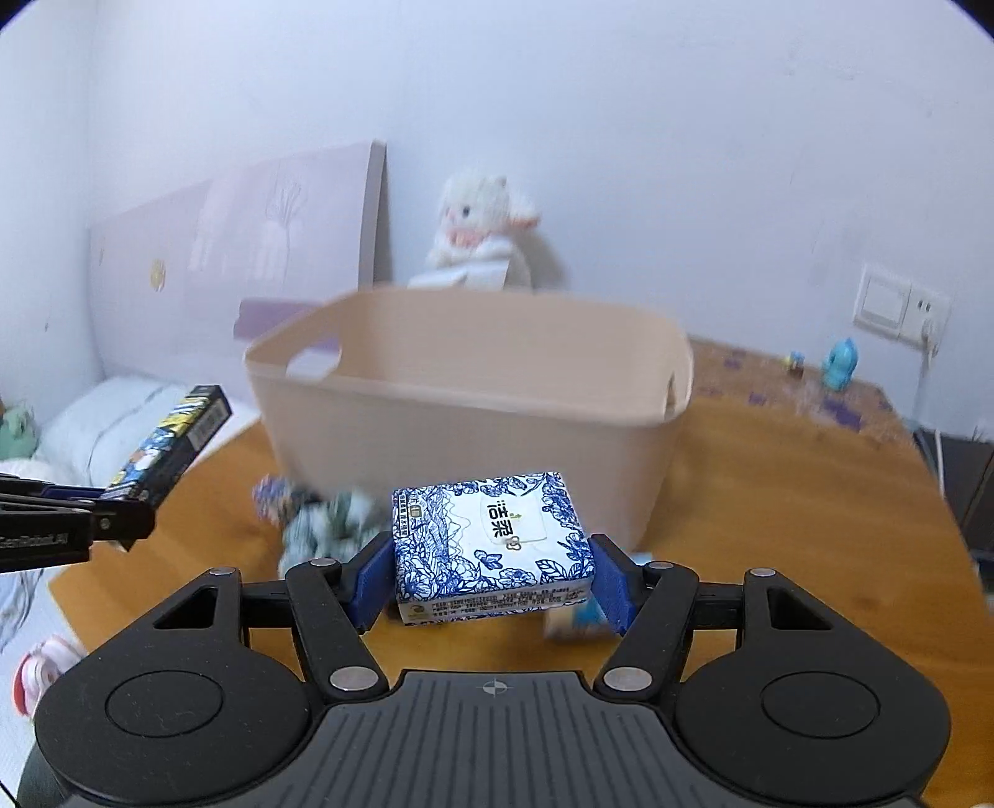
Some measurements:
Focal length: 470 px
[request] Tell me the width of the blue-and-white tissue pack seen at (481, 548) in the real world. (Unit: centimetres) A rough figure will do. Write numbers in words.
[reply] Six centimetres
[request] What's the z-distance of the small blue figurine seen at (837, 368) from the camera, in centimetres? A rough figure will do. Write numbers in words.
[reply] Fifty-two centimetres
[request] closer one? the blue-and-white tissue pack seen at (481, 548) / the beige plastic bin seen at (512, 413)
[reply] The blue-and-white tissue pack
